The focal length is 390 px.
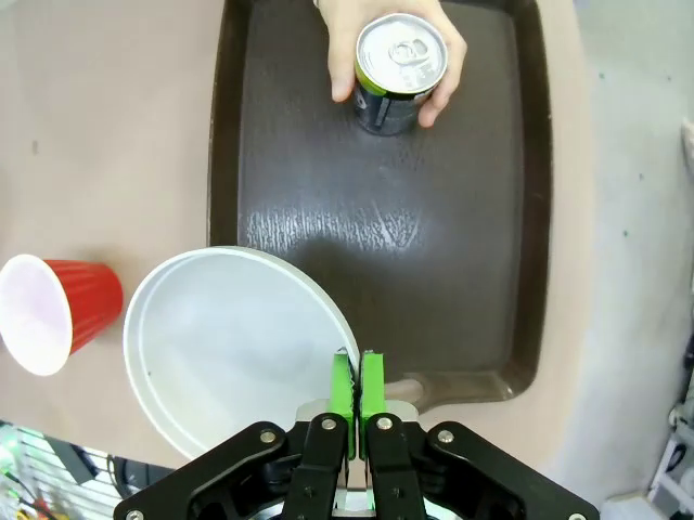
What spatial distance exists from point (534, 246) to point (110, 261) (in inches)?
15.94

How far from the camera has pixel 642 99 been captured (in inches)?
44.41

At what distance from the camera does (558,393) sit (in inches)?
14.20

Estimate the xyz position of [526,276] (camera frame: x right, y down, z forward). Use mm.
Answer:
(164, 8, 334)

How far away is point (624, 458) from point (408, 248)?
1.885 meters

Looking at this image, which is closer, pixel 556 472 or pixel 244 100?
pixel 244 100

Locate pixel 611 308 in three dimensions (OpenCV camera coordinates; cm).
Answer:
(101.1, 15.5, 126.5)

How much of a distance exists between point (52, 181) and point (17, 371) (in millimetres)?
246

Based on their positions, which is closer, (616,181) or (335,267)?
(335,267)

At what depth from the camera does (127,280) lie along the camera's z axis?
1.127ft

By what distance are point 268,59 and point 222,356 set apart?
0.273 metres

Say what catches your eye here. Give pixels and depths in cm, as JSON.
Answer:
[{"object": "white bowl", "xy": [230, 343], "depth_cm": 16.9}, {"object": "black can", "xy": [398, 67], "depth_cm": 20.8}]

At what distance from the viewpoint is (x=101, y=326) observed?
12.05 inches

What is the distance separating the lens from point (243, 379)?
0.571 ft

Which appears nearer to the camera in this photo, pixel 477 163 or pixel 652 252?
pixel 477 163

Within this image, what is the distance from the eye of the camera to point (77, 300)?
255 millimetres

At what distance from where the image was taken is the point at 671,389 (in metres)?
1.332

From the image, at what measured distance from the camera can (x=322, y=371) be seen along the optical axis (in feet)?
0.545
